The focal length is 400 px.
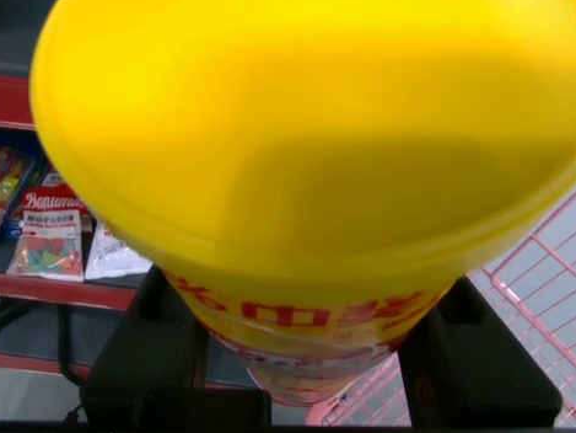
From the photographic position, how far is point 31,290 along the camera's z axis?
660 millimetres

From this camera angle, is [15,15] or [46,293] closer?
[15,15]

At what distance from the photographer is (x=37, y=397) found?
981 millimetres

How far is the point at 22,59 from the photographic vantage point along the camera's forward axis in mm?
303

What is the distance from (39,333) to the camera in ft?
3.248

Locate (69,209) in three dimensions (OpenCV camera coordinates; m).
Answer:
(-0.374, -0.011, 0.667)

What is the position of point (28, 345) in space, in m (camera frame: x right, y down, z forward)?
(-0.653, 0.324, 0.978)

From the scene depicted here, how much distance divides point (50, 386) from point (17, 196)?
56.5cm

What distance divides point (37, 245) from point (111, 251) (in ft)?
0.419

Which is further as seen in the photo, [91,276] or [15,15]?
[91,276]

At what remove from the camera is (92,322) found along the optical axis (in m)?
1.011

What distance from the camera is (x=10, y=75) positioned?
29.7 cm

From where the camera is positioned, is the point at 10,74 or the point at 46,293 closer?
the point at 10,74

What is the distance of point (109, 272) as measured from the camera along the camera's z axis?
651 mm

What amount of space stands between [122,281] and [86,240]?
0.325 ft

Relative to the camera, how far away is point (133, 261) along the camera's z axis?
655 millimetres

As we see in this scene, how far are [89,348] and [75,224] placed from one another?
472 mm

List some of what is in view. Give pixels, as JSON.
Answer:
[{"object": "yellow-lidded red crisp can", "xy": [326, 166]}]
